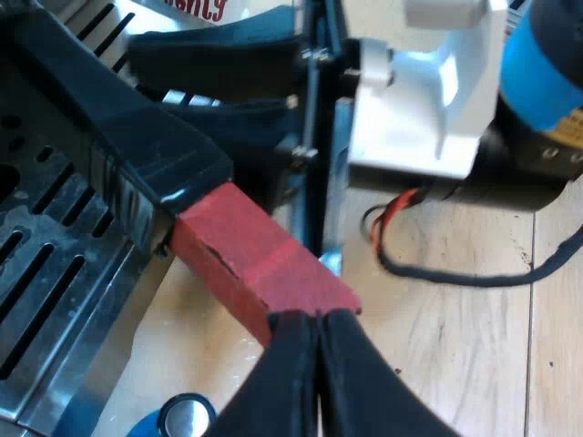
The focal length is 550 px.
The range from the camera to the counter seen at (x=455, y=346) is 36.4 centimetres.
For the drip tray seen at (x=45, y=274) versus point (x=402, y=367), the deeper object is point (x=402, y=367).
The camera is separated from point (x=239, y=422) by 7.7 centimetres.
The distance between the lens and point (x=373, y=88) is 21.3 centimetres.
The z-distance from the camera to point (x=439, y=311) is 37.7 centimetres.
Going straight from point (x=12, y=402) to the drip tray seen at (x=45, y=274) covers 6.0 centimetres.
